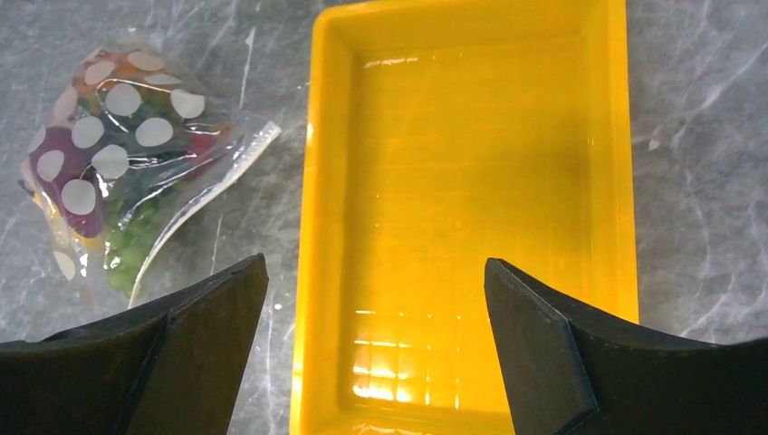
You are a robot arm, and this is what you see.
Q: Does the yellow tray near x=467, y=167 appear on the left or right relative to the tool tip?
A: right
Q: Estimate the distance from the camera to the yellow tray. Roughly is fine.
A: 14 in
